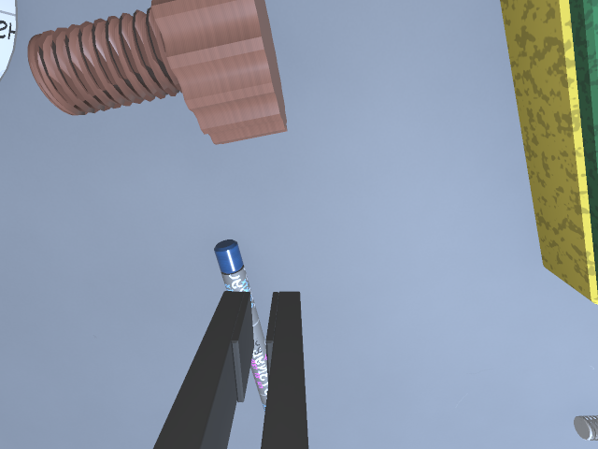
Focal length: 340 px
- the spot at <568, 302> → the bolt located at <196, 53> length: 16cm
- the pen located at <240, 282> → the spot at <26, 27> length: 10cm
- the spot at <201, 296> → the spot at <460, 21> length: 13cm
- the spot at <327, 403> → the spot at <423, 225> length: 10cm
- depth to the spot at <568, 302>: 14cm
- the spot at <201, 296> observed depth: 14cm
